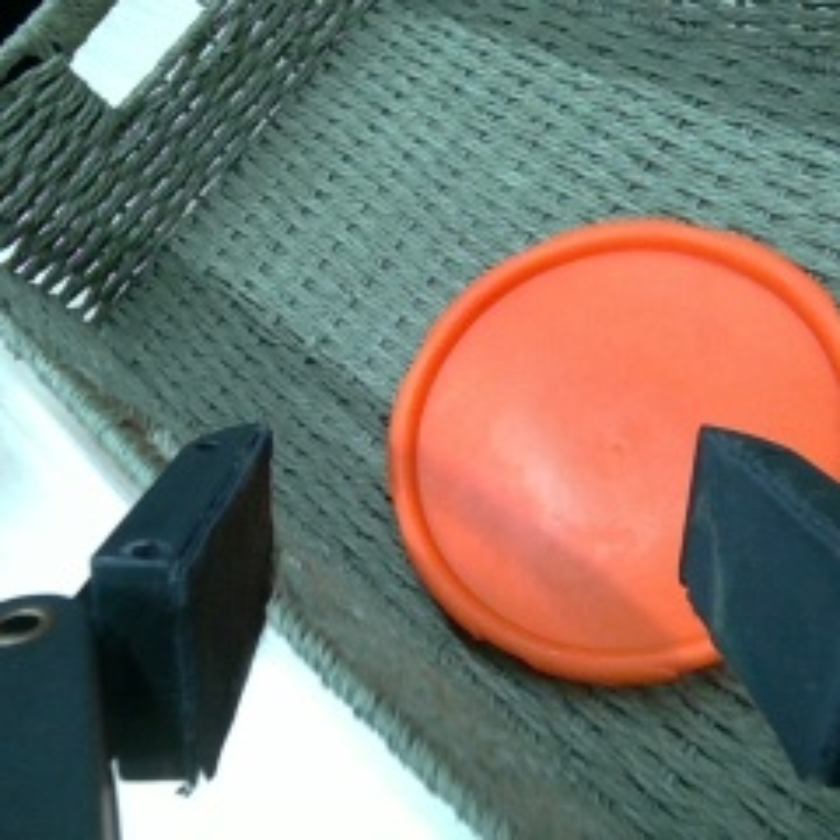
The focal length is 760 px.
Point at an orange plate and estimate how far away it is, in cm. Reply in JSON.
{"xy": [645, 330], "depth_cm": 24.9}
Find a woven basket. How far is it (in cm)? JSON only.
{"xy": [211, 243], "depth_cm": 37.0}
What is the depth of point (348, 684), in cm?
14.9
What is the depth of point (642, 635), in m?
0.218
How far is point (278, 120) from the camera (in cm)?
38.2
